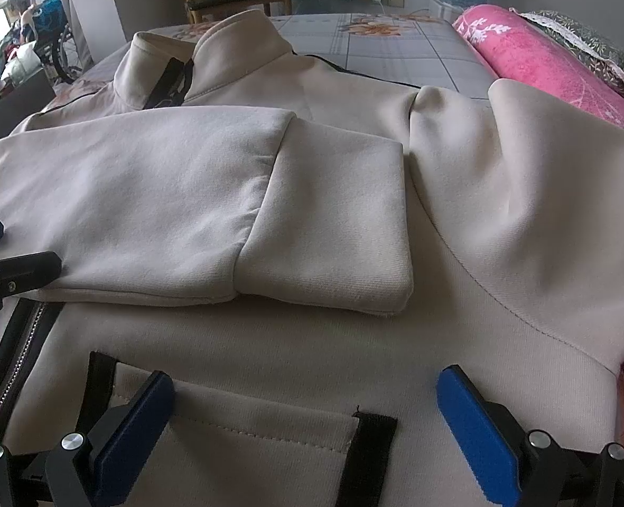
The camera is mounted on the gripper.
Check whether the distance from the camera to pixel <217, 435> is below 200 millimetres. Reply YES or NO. YES
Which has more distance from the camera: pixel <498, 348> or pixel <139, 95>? pixel <139, 95>
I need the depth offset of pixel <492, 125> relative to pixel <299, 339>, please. ~63 millimetres
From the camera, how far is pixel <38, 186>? ~189 millimetres
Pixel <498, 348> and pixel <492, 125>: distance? ~151 millimetres
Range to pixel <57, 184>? ~186 millimetres
